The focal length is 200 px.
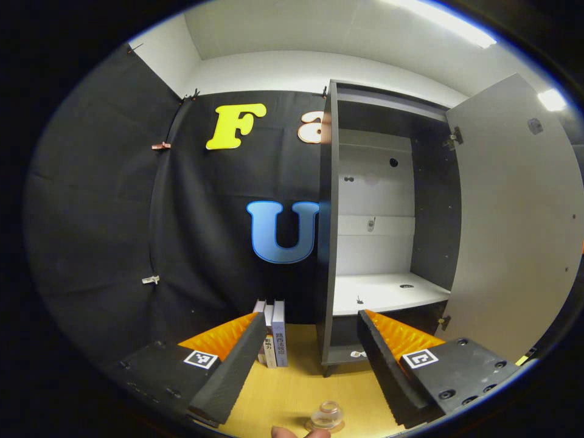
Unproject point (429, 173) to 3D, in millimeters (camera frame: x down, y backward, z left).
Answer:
(-167, -488, -431)

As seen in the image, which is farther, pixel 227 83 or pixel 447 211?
pixel 227 83

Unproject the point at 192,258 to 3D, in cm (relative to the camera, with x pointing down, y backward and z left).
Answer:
(19.8, -77.7, 45.0)

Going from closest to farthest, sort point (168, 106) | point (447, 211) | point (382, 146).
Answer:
point (447, 211), point (382, 146), point (168, 106)

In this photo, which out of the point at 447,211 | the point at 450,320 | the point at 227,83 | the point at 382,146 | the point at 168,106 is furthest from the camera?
the point at 227,83

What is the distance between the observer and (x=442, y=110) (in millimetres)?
346

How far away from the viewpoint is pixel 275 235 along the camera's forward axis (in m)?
0.78

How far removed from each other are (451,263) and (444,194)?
0.22 metres

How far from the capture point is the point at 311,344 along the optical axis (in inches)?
23.60

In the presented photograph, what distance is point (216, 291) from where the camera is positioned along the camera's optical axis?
0.78 metres

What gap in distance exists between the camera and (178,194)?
0.78m

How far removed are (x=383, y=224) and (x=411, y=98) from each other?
465 mm

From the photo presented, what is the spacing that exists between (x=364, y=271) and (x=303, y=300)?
327mm

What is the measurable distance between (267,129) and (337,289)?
80.0 cm

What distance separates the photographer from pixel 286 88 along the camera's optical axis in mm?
837

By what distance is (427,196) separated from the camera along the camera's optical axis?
50.7 cm

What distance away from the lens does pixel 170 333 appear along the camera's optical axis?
718 millimetres

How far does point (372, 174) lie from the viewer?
60.7cm

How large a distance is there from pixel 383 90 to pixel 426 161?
0.30m

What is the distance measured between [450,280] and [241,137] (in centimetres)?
99.0

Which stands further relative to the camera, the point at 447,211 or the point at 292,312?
the point at 292,312

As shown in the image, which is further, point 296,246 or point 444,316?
point 296,246

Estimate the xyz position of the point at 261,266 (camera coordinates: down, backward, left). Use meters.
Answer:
(0.222, -0.784, 0.131)
